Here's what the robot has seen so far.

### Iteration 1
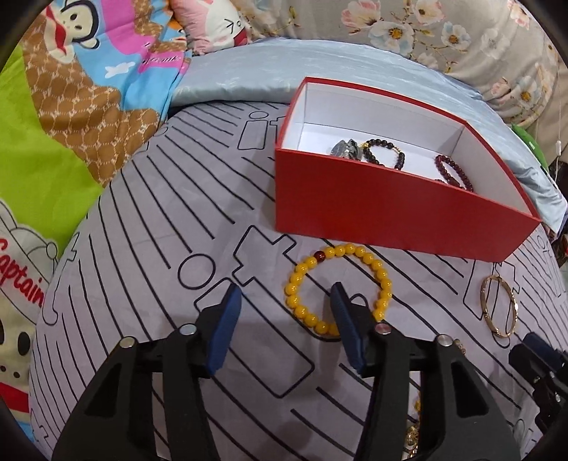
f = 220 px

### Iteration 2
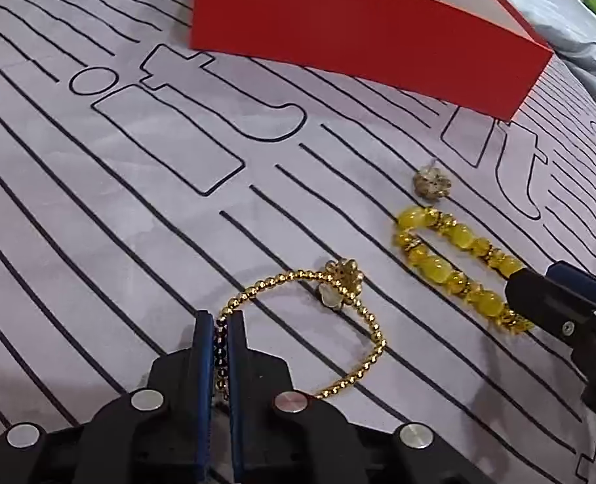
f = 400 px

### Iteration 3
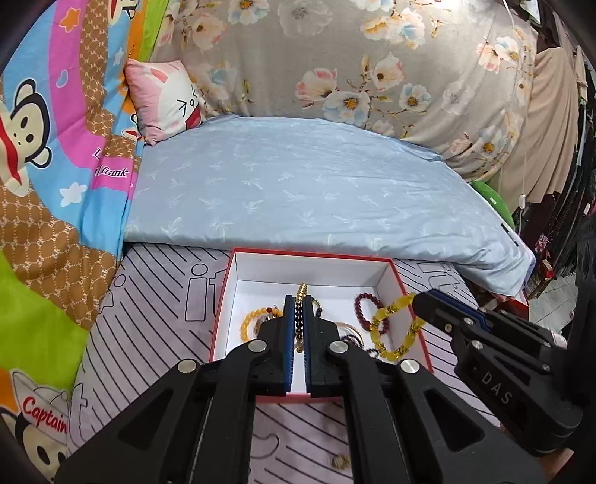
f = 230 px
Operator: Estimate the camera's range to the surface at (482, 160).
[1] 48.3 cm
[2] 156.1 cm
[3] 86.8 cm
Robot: 3
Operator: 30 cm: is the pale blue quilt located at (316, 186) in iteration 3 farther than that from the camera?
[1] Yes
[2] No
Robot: 1
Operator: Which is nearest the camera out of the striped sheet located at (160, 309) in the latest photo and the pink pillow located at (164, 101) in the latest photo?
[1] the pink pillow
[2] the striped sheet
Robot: 2
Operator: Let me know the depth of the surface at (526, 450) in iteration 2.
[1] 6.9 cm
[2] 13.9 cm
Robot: 2
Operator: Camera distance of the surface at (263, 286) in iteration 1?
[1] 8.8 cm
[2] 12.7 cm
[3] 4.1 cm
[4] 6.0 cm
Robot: 2
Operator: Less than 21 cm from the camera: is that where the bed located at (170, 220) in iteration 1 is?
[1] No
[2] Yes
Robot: 2
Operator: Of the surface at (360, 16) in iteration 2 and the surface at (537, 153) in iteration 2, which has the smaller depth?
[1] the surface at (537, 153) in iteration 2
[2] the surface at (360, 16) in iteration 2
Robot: 2
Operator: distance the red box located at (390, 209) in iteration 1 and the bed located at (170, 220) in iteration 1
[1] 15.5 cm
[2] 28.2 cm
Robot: 1
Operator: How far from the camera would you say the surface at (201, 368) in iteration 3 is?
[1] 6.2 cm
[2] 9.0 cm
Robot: 1
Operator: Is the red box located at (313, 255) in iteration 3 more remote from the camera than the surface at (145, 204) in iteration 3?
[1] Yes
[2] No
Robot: 2
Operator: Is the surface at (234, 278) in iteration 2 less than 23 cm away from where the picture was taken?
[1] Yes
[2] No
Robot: 1
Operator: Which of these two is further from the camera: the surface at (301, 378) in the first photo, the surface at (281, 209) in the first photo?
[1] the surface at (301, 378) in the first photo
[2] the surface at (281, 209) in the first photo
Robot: 2
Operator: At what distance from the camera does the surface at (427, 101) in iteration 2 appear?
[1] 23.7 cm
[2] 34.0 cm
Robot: 1
